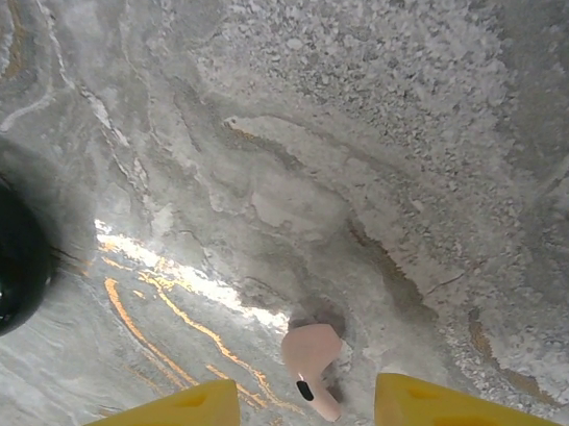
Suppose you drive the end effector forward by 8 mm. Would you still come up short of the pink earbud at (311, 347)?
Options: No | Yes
Yes

